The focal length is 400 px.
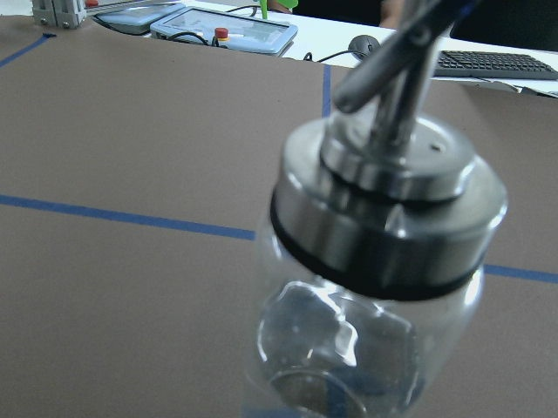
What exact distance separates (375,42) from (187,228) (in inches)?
33.95

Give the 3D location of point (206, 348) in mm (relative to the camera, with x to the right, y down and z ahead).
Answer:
(-42, 81, 232)

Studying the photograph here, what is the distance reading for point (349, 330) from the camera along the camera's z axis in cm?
15.8

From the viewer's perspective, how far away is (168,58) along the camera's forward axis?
0.563 m

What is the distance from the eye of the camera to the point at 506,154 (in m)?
0.464

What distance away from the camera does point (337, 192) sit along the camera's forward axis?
83 mm

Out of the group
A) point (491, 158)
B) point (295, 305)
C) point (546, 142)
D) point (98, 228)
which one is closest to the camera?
point (295, 305)

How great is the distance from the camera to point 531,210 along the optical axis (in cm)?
38.2

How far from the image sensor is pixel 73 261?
26.9 cm

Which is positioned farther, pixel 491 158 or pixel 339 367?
pixel 491 158

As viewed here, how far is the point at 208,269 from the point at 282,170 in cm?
20.1

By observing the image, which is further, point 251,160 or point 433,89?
point 433,89

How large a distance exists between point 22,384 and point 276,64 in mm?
511

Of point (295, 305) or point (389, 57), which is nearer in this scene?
point (389, 57)

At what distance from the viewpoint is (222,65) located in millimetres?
567

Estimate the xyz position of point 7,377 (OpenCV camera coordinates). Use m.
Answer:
(-0.140, 0.087, 0.205)

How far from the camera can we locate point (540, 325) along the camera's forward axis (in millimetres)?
275

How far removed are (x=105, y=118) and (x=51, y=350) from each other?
0.873ft

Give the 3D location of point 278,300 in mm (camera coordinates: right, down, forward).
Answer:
(-1, 40, 173)

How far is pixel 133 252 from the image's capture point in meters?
0.281

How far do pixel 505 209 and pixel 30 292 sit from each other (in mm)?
388

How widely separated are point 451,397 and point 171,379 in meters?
0.155

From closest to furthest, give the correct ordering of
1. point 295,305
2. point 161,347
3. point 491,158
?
point 295,305 < point 161,347 < point 491,158
